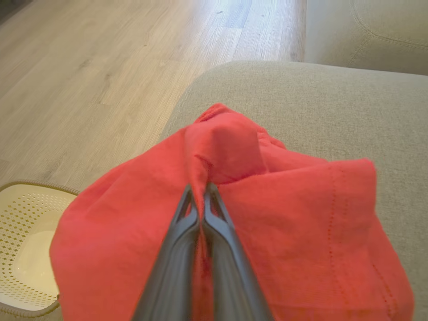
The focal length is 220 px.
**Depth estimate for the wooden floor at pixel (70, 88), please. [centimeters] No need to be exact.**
82 cm

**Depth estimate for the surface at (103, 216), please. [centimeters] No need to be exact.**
12 cm

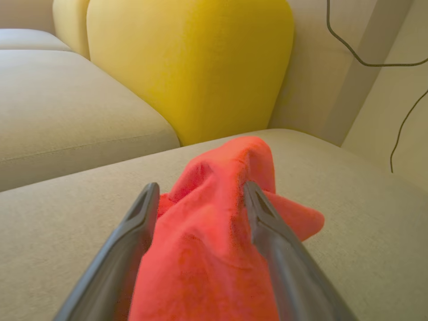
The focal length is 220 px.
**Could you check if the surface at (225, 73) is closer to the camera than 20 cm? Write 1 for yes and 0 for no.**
0

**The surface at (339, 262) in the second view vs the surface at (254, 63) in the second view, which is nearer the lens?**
the surface at (339, 262) in the second view

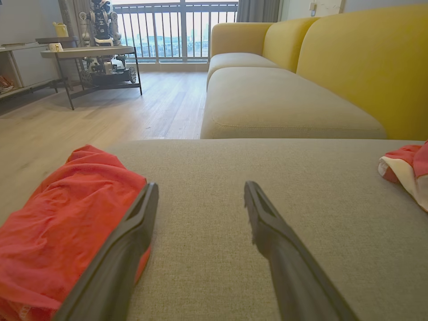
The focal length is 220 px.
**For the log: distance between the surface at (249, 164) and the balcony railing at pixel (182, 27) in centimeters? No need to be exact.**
323 cm

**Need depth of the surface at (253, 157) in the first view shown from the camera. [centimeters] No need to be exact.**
13 cm

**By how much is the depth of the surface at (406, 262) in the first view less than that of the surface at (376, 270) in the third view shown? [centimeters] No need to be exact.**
6 cm

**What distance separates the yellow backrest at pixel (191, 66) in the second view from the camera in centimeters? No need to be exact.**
49 cm

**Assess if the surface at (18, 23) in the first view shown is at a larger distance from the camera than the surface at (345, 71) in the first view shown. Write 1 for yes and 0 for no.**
1

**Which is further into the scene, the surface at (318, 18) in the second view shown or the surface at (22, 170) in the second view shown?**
the surface at (318, 18) in the second view shown

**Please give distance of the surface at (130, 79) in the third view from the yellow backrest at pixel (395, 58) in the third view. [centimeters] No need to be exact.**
237 cm

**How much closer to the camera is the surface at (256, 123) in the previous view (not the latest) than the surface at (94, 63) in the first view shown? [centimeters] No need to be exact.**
26 cm

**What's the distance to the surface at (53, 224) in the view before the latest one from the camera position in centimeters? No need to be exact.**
22 cm

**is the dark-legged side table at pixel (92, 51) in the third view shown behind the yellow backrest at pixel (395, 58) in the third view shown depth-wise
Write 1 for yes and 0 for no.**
1

